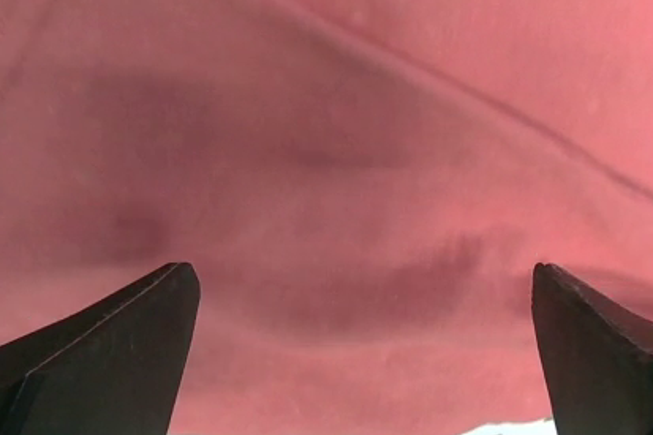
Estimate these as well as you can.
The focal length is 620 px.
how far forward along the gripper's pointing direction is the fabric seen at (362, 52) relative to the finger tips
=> 56 millimeters
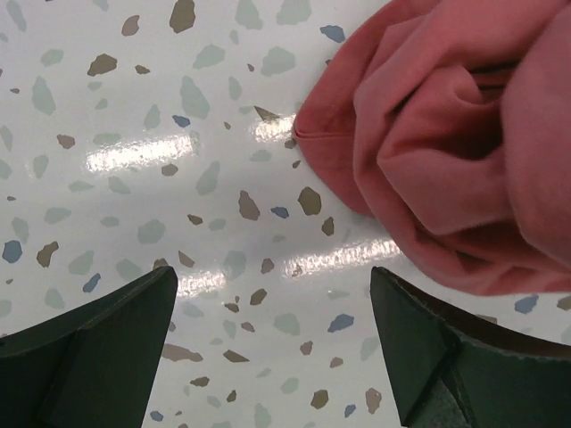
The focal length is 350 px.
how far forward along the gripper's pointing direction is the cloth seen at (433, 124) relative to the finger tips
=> 41 millimeters
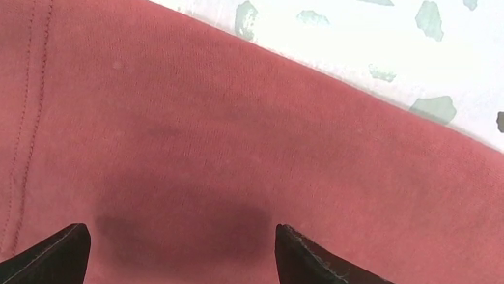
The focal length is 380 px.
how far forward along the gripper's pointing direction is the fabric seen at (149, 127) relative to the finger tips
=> 37 millimeters
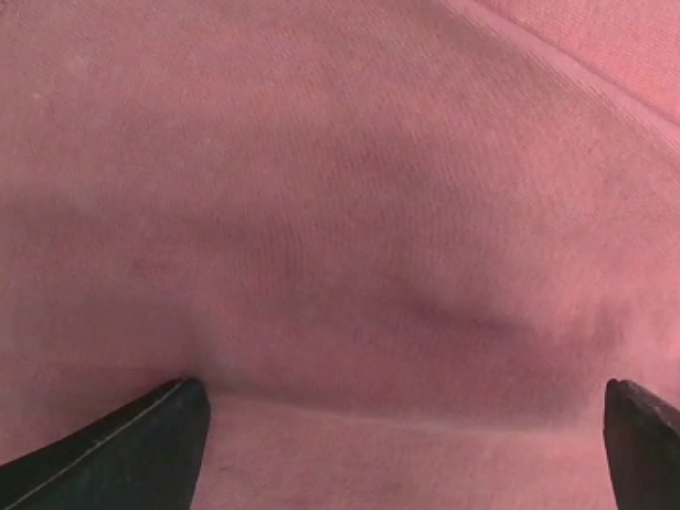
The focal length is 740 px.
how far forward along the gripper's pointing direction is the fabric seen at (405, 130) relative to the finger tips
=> 38 millimeters
